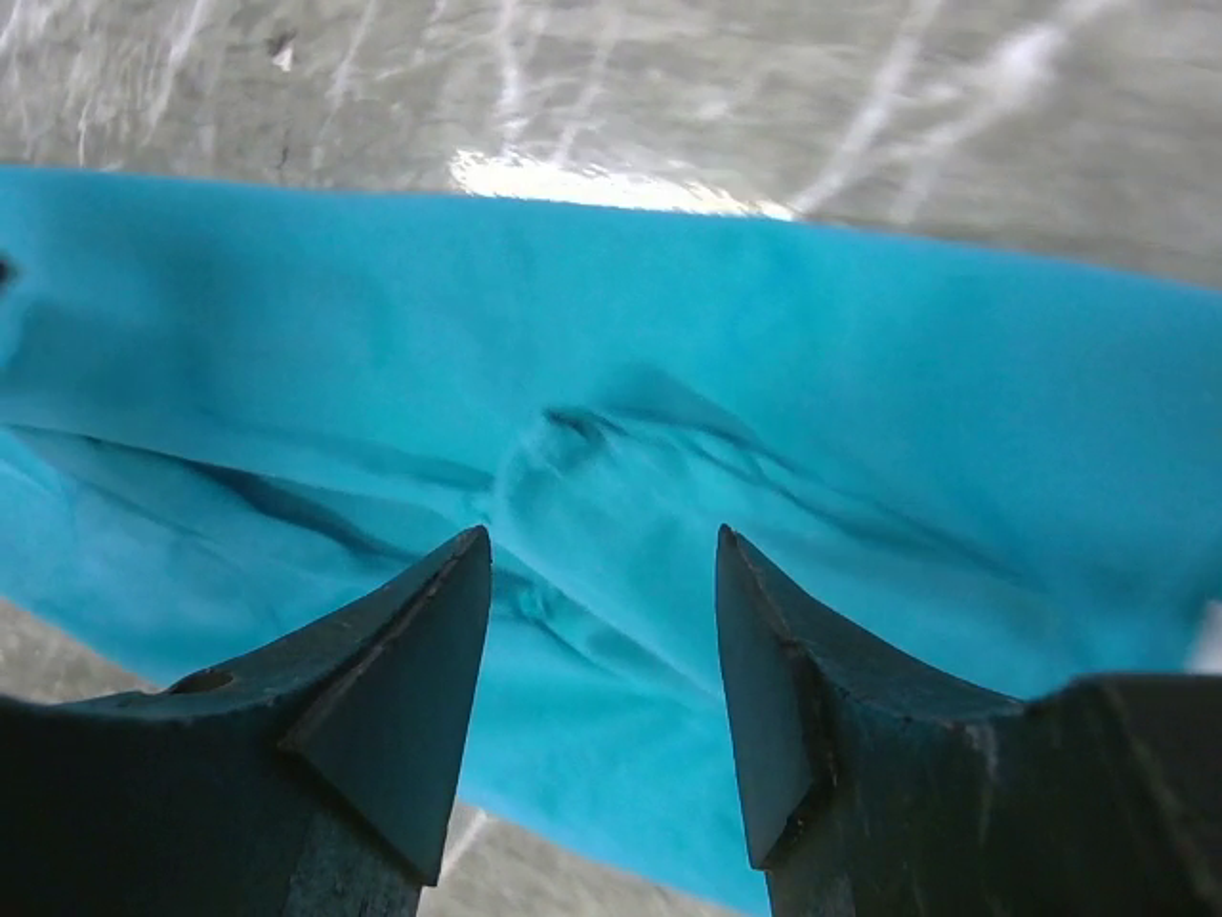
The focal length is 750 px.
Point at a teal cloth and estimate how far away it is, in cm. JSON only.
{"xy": [270, 390], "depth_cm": 27.3}
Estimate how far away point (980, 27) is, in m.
0.180
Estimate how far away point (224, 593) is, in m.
0.302
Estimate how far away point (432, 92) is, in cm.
24.0
